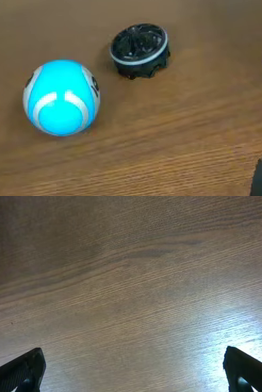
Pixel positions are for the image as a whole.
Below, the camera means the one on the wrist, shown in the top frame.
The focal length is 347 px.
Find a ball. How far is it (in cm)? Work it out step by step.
Pixel: (60, 97)
Endpoints: (22, 98), (99, 98)
Size in pixels = 99 - 22 = 77 px
Real size: about 5.8 cm
Distance from the camera = focal length * real size / size in pixels = 347 * 5.8 / 77 = 26.1 cm
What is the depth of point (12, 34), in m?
0.436
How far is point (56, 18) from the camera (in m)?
0.429
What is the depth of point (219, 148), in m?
0.233
